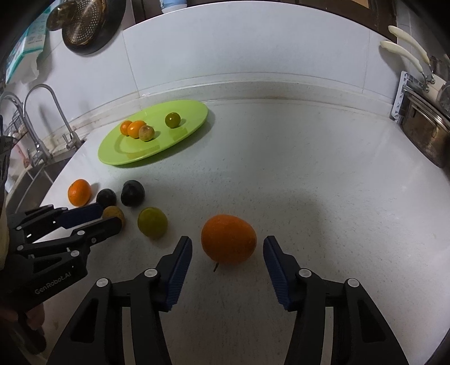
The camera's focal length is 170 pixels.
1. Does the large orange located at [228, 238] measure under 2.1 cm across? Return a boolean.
False
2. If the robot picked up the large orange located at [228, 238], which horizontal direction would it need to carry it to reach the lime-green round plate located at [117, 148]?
Left.
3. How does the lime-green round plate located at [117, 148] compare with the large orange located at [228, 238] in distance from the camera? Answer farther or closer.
Farther.
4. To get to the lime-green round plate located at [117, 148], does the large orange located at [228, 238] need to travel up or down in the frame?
Up.
